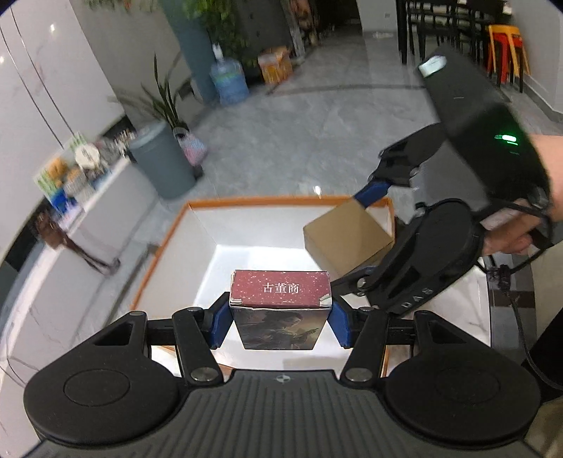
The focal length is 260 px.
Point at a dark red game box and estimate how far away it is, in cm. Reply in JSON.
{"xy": [280, 307], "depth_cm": 11.9}
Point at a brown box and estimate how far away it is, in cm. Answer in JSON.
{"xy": [347, 236], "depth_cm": 18.7}
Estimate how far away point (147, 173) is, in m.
1.236
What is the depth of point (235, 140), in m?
1.597
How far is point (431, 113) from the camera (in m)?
1.273
